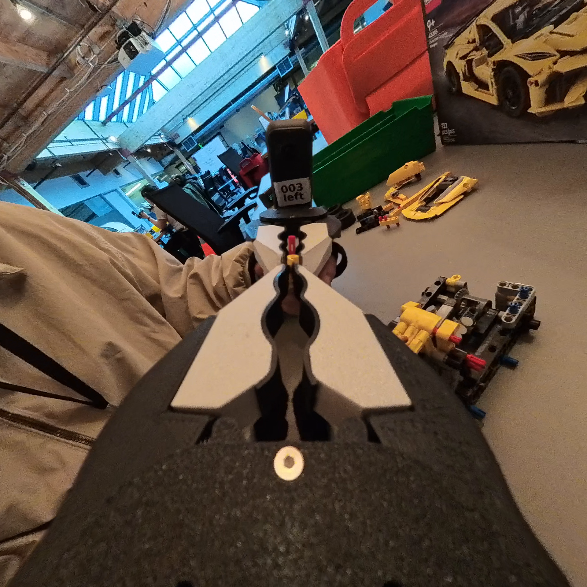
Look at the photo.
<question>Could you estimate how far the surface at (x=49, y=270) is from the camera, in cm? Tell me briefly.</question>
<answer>Relative to the camera, the surface at (x=49, y=270) sits at a depth of 31.9cm.</answer>
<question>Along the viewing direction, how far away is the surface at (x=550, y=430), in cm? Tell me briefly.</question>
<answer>From the viewpoint of this photo, the surface at (x=550, y=430) is 15.1cm away.</answer>
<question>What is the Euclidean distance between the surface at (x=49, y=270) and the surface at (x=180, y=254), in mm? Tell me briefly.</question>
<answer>The distance separating the surface at (x=49, y=270) and the surface at (x=180, y=254) is roughly 3414mm.</answer>
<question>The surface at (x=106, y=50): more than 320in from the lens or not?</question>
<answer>nope</answer>
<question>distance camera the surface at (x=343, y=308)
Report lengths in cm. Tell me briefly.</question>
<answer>Looking through the camera, the surface at (x=343, y=308) is about 9.8cm away.</answer>
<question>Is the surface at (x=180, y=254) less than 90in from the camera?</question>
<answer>nope</answer>
